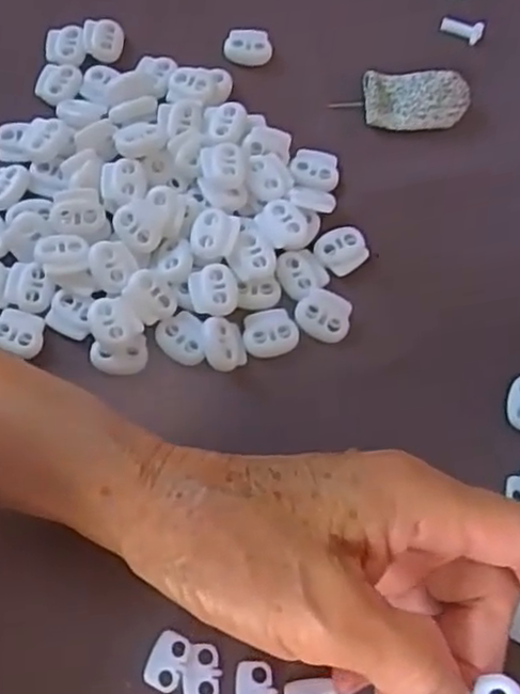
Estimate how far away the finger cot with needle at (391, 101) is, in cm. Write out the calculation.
Endpoints: (329, 105), (470, 103)
Real span ~ 6.5 cm
Span in the image = sqrt((470 - 329)**2 + (105 - 103)**2) = 141 px
Focal length ~ 740 px
Depth = focal length * real span / span in the image = 740 * 6.5 / 141 = 34.1 cm
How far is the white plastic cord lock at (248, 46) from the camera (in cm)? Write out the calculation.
Endpoints: (222, 48), (273, 48)
Real span ~ 2.4 cm
Span in the image = 273 - 222 = 51 px
Depth = focal length * real span / span in the image = 740 * 2.4 / 51 = 34.8 cm
